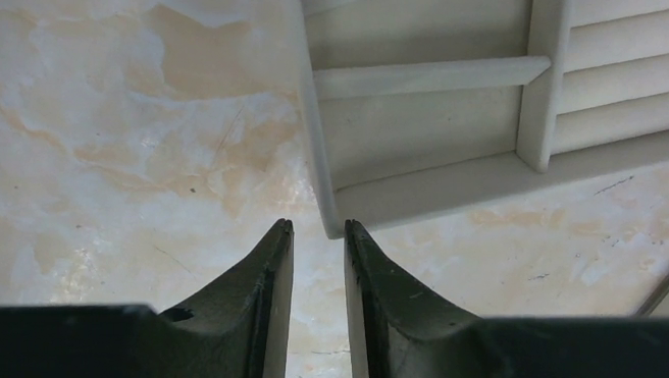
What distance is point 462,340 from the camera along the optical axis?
0.134 ft

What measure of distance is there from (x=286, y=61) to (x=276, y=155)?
36 mm

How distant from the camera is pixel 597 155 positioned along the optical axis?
0.190 m

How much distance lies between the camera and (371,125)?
0.543 ft

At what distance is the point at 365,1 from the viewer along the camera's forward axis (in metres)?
0.142

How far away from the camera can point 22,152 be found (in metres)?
0.147

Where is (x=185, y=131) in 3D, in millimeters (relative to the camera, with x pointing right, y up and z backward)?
(-53, 20, -154)

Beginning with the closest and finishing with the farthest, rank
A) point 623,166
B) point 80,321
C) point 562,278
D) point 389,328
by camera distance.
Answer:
point 80,321, point 389,328, point 623,166, point 562,278

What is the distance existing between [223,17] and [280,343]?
0.102 meters

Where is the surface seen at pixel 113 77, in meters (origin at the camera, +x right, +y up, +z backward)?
(-0.073, 0.037, -0.141)

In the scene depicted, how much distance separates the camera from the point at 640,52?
6.76 inches

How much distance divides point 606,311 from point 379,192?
0.168 metres

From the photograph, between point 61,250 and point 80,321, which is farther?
point 61,250

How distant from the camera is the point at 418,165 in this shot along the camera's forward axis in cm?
17.9

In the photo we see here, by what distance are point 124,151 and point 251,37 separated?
6.1cm

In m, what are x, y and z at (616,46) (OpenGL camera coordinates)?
(0.107, 0.054, -0.168)

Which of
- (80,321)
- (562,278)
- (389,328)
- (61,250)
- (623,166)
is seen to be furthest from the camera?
(562,278)

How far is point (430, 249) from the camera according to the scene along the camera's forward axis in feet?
0.671

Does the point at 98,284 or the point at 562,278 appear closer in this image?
the point at 98,284

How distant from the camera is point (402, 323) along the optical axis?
6.8cm

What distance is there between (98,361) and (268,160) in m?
0.138

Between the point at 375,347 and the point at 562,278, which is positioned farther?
the point at 562,278

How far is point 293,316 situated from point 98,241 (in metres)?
0.092
